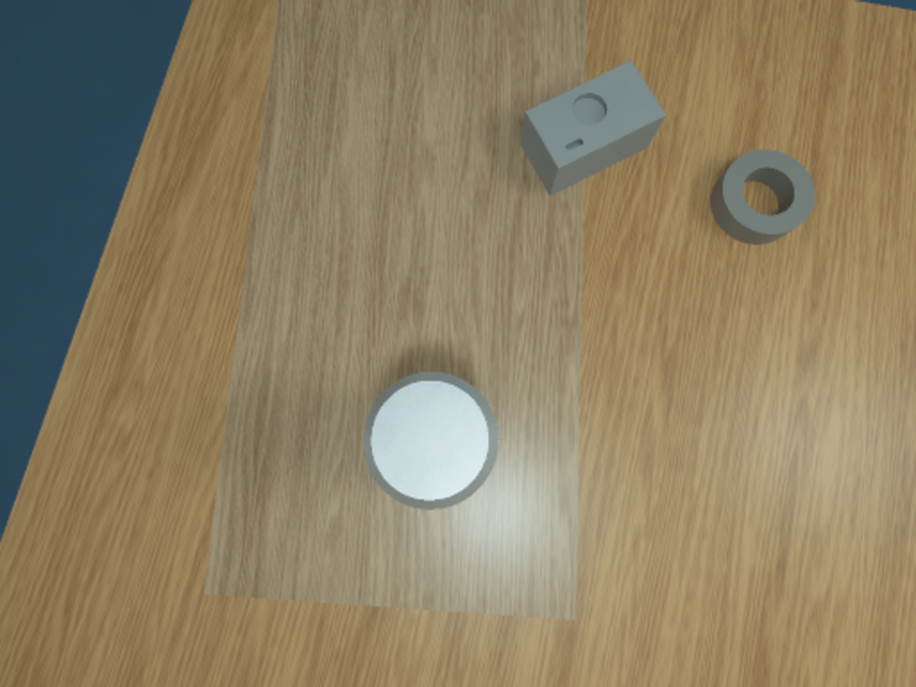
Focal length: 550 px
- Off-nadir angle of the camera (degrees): 10 deg
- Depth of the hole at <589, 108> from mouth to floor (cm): 0.5 centimeters
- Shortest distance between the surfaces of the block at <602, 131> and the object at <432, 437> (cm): 14.7 centimeters
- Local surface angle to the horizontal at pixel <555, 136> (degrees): 1 deg
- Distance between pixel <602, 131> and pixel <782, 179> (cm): 12.4 centimeters
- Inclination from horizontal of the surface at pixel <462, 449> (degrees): 0 deg
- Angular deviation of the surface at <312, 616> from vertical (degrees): 90 deg
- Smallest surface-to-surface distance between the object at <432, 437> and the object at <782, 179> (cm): 19.8 centimeters
